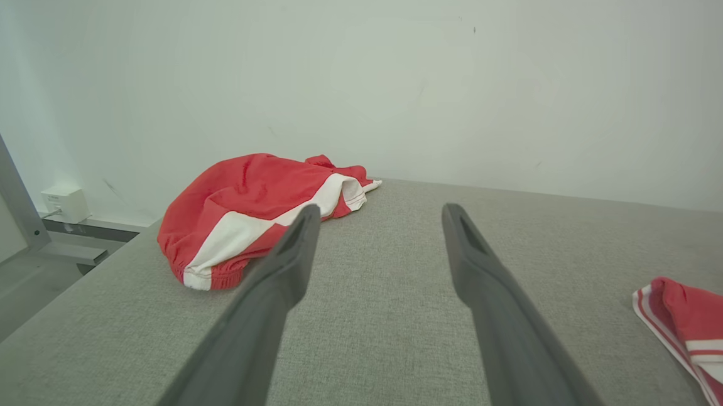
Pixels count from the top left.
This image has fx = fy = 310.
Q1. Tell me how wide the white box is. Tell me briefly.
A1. The span of the white box from edge to edge is 105 mm.

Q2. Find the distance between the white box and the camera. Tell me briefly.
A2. The camera is separated from the white box by 772 mm.

